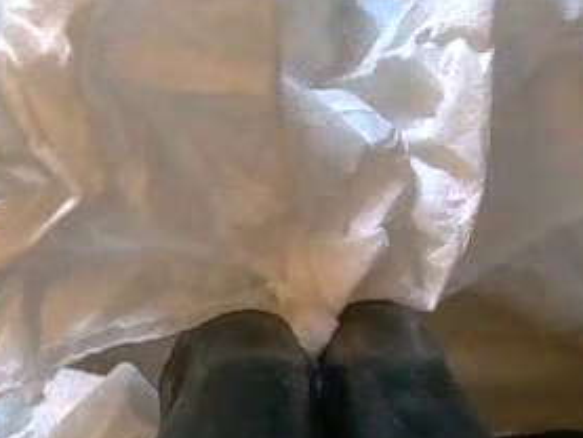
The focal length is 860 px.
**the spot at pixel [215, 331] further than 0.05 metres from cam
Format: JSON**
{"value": true}

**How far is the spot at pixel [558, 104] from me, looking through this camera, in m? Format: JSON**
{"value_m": 0.116}

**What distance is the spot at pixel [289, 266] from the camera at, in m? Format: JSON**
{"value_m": 0.098}

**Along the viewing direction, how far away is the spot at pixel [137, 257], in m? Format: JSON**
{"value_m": 0.099}

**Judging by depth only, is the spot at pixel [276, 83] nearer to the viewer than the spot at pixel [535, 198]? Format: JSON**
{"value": true}

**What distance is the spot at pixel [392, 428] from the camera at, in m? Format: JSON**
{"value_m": 0.065}

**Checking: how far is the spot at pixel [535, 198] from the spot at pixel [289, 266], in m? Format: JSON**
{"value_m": 0.040}

